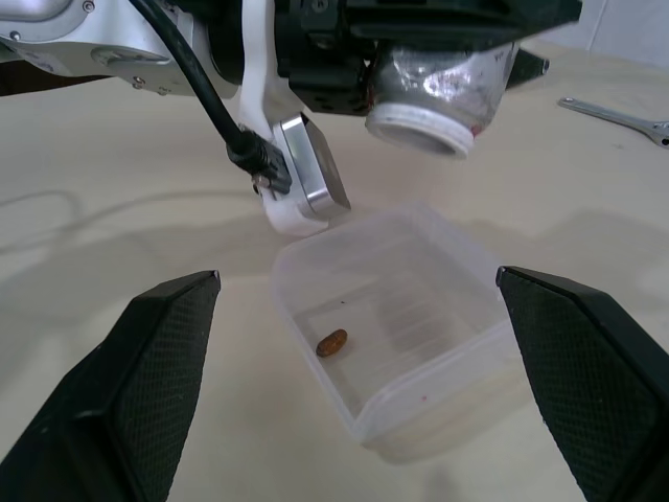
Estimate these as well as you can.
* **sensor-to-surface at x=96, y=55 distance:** 0.178 m.
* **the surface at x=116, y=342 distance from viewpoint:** 0.065 m.
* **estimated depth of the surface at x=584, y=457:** 0.069 m.
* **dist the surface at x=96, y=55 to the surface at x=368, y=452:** 0.210 m.
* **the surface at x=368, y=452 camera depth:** 0.184 m.
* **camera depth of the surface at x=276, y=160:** 0.149 m.
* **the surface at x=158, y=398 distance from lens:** 0.067 m.
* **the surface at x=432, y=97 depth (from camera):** 0.135 m.
